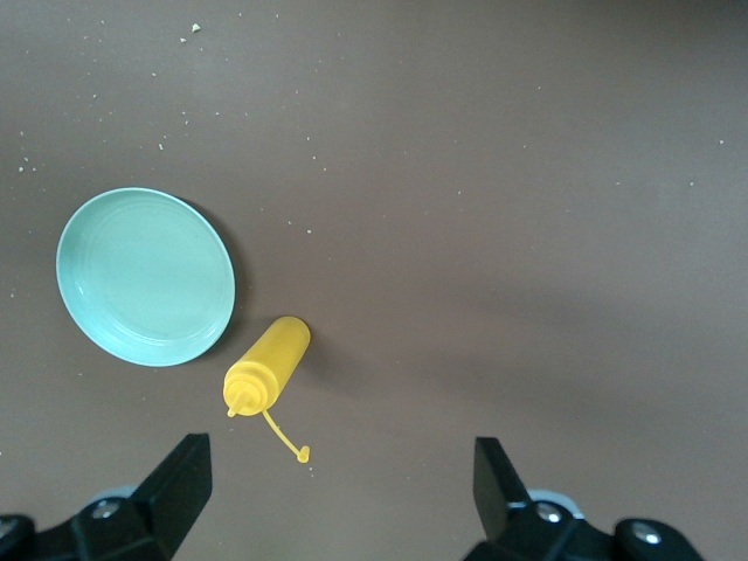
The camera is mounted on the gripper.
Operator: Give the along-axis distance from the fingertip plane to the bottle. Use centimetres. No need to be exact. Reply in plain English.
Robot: Around 21 centimetres to go.
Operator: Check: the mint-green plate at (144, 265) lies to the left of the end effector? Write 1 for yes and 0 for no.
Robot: 1
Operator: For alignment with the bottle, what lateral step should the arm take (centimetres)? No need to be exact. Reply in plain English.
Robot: It's 9 centimetres left.
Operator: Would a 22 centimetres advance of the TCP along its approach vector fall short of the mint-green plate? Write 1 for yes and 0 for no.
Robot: 1
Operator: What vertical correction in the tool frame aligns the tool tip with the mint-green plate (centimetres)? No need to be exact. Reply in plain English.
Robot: The mint-green plate is 4 centimetres up.
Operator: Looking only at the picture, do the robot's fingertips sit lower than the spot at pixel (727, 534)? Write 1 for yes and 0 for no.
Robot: 0.
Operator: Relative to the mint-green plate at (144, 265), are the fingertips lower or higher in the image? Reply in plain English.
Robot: In the image, the fingertips appear lower than the mint-green plate at (144, 265).
